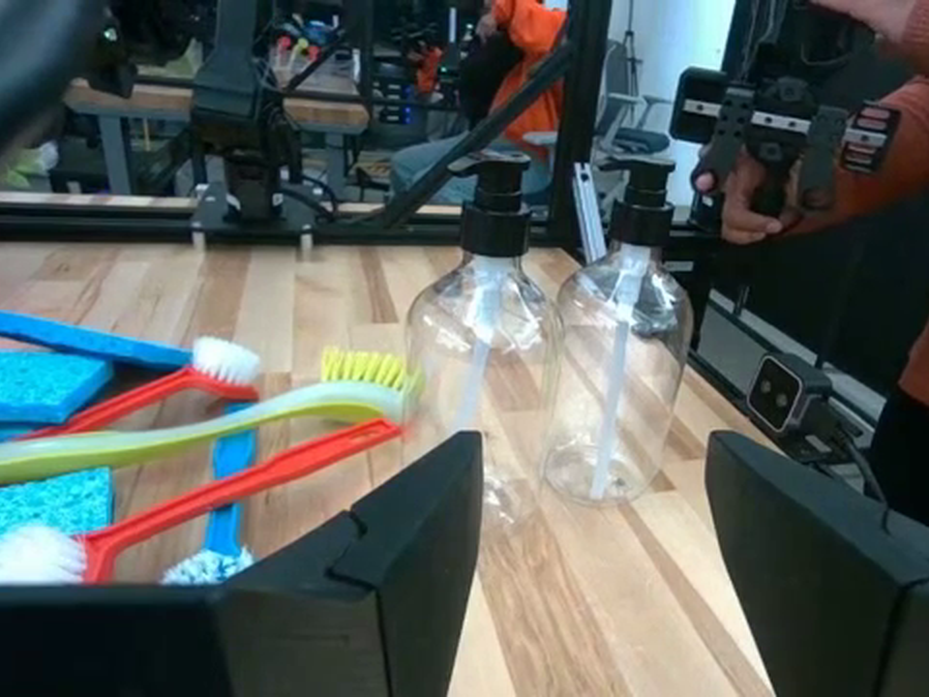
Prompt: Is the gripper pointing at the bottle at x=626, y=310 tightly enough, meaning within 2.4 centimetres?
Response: no

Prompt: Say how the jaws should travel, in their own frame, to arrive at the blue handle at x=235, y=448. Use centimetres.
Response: 18.3 left; 11.3 down; 21.4 forward

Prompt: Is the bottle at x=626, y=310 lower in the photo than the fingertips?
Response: no

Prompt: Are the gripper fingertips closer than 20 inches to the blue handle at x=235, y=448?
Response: yes

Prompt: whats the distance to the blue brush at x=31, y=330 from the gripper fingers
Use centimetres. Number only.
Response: 44.7

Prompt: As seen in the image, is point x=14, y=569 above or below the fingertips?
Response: below

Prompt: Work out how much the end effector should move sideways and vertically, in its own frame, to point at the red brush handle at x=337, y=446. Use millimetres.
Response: 124 left; 110 down

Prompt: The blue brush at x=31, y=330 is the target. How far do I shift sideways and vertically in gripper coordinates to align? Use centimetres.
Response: 34.0 left; 6.6 down

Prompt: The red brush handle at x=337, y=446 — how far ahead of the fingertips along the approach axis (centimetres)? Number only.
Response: 21.2

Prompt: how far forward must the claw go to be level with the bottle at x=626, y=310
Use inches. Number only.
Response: 7.9

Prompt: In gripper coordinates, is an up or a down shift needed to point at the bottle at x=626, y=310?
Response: down

